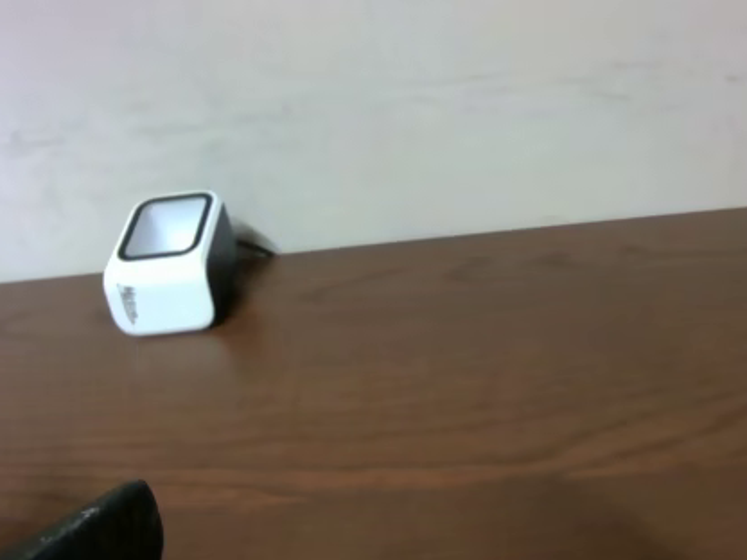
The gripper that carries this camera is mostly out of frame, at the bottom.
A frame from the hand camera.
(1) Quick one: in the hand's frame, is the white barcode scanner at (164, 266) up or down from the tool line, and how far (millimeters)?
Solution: Shift 79 millimeters down.
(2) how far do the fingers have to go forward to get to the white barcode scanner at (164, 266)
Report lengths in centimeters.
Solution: 35.7 centimeters or so.
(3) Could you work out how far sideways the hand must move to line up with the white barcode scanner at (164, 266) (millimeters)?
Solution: Roughly 226 millimeters to the left.
